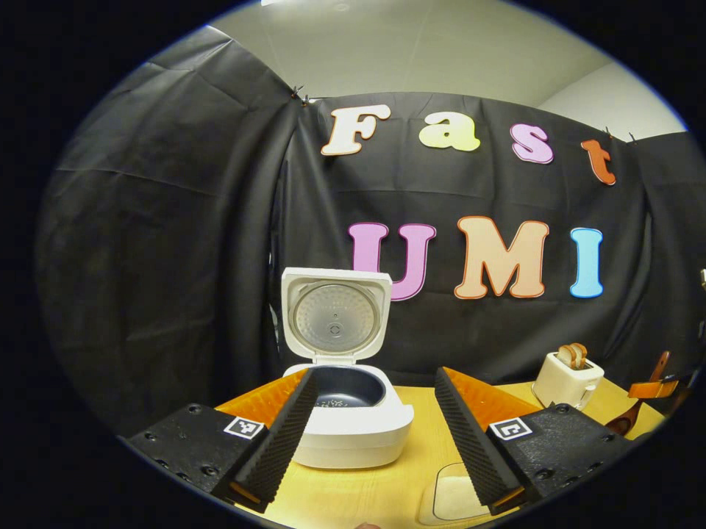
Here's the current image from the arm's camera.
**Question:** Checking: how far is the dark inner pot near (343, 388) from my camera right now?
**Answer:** 20.6 in.

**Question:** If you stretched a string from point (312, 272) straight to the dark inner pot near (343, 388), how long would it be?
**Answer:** 13.7 in.

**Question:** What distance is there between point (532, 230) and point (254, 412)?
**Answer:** 32.0 in.

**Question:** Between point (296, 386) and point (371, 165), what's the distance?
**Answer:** 33.3 in.

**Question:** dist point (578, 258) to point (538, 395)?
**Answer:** 20.9 in.

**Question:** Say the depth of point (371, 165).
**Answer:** 31.4 in.

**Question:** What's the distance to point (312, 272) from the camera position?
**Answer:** 18.4 in.

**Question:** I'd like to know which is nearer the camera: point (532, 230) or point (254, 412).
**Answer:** Point (254, 412).

